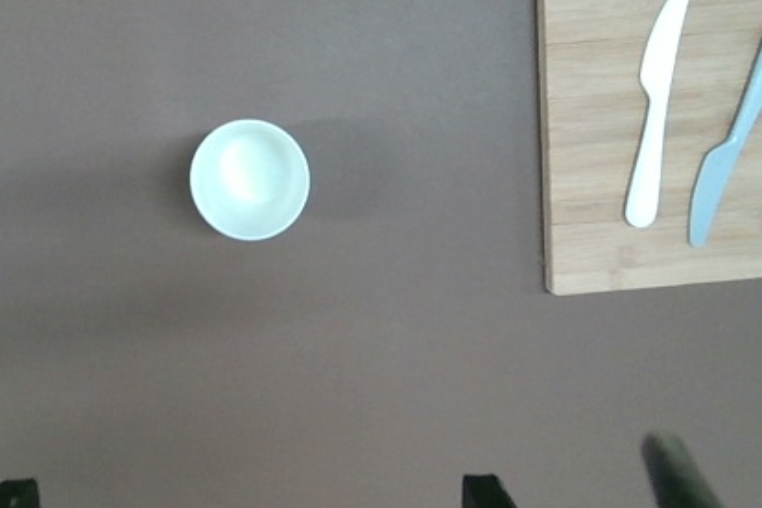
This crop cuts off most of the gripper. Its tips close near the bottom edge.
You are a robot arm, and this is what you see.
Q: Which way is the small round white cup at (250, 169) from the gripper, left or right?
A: Left
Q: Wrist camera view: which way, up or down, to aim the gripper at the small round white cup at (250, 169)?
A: Up
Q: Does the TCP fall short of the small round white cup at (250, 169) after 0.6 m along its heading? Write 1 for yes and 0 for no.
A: 0
